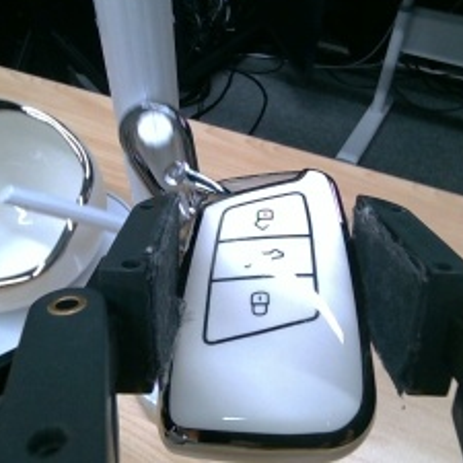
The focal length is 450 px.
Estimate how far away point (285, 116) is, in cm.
166.5
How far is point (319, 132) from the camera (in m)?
1.589
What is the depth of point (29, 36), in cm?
136.3
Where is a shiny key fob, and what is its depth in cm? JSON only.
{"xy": [268, 394], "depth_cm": 8.0}
